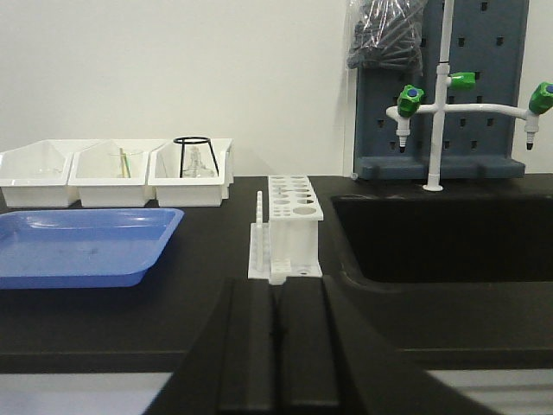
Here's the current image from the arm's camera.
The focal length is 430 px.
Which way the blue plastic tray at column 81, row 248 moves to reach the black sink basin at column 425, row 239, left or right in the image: right.
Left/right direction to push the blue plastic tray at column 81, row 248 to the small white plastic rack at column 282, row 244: right.
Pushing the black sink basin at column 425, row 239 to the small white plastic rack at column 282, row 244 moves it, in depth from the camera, closer
